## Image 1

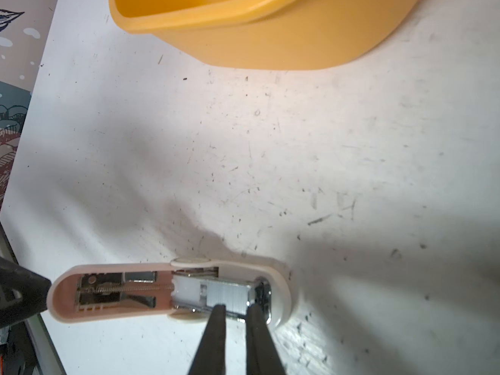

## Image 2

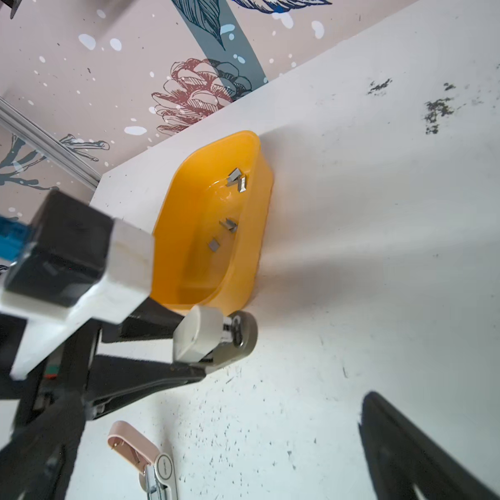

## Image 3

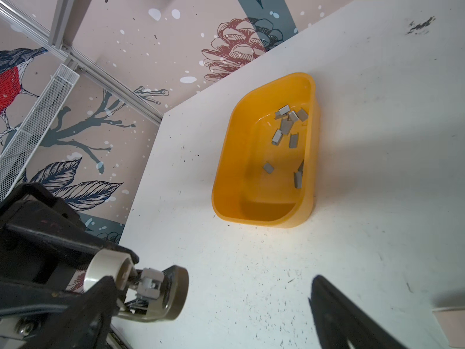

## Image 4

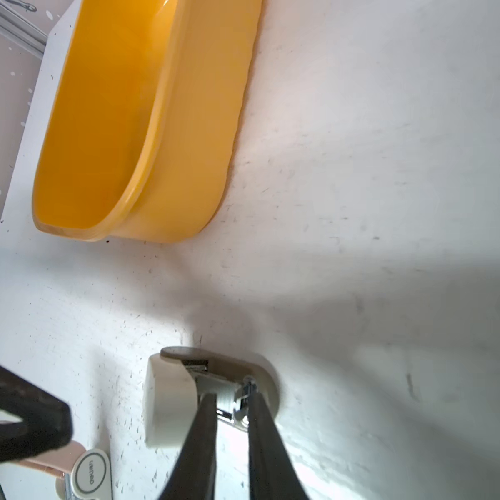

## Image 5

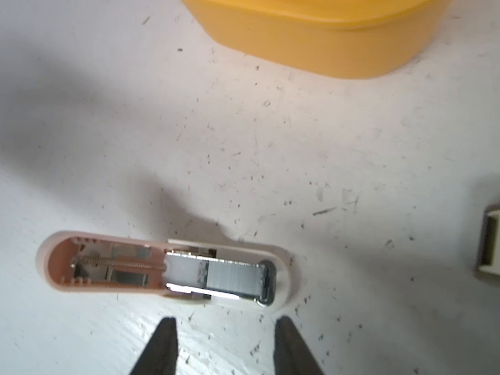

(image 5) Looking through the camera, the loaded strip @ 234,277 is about 153mm away.
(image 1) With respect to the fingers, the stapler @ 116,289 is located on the left.
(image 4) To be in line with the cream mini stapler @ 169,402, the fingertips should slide 23mm left.
